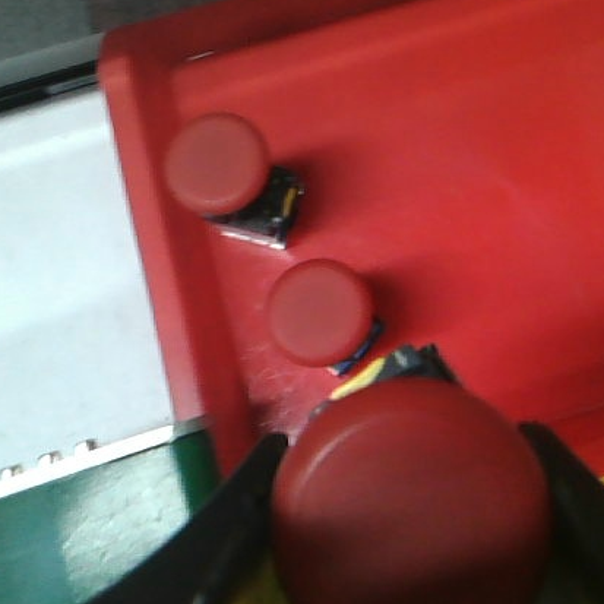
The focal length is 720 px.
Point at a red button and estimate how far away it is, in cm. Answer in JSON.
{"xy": [411, 502], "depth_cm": 8.6}
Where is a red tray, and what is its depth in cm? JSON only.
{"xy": [587, 165], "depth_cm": 33.5}
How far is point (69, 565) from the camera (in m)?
0.25
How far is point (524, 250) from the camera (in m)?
0.33
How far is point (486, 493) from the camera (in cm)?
8.6
